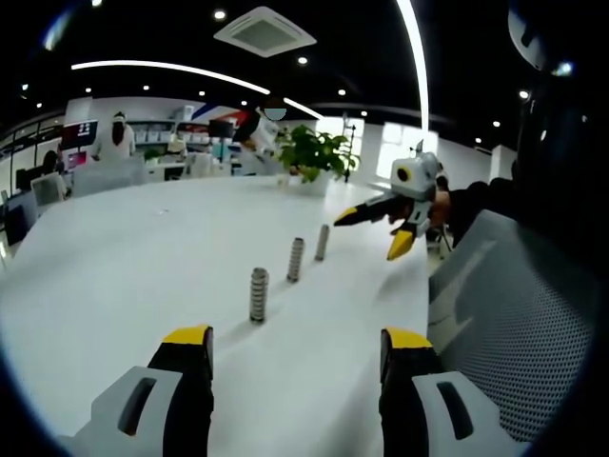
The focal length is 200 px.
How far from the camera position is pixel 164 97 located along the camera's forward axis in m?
2.819

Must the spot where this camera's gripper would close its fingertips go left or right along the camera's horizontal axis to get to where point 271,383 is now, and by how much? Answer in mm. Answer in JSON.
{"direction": "left", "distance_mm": 27}

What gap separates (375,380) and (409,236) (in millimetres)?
184

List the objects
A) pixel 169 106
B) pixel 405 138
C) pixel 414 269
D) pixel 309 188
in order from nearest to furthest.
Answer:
pixel 414 269 → pixel 309 188 → pixel 169 106 → pixel 405 138

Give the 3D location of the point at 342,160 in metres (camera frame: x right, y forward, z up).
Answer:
(0.186, 0.894, 0.354)

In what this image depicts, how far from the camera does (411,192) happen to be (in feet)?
0.962

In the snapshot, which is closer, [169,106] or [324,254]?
[324,254]

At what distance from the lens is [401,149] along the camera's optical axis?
13.119 feet

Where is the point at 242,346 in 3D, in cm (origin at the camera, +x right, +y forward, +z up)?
(-5.3, 15.1, -9.6)

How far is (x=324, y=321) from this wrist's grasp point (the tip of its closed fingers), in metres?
0.091

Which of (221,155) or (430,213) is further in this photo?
(221,155)

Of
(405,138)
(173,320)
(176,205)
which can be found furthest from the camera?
(405,138)

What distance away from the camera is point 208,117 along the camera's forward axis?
148.43 inches

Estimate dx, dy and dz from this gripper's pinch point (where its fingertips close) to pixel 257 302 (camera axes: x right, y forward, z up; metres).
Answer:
(-0.045, 0.057, -0.002)

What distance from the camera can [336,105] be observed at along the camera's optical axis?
413.5 centimetres

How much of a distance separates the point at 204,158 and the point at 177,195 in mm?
2188

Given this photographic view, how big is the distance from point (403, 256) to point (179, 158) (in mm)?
3158

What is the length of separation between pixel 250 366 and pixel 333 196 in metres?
0.956

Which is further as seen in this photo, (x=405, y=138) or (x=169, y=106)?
(x=405, y=138)

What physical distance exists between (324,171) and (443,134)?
4442 millimetres

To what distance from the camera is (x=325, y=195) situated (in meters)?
0.978

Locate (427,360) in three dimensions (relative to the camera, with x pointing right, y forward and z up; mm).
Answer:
(57, 66, -57)

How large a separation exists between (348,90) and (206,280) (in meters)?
4.574

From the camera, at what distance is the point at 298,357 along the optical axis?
15.0cm

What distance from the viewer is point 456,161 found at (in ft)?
10.891

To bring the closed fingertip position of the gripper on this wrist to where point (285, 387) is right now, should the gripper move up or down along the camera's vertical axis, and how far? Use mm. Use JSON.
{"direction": "down", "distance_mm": 56}

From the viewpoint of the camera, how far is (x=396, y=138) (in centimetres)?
401.7
